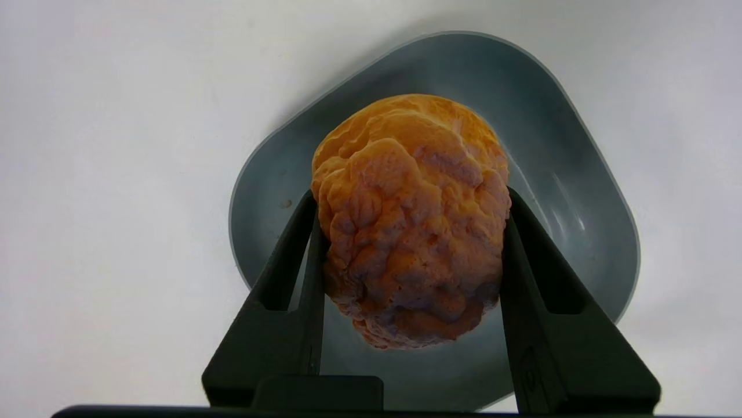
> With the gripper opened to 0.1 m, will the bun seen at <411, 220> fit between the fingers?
yep
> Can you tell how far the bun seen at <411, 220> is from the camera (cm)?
9.4 cm
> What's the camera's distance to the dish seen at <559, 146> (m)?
0.148 m
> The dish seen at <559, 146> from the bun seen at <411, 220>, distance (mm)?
88 mm
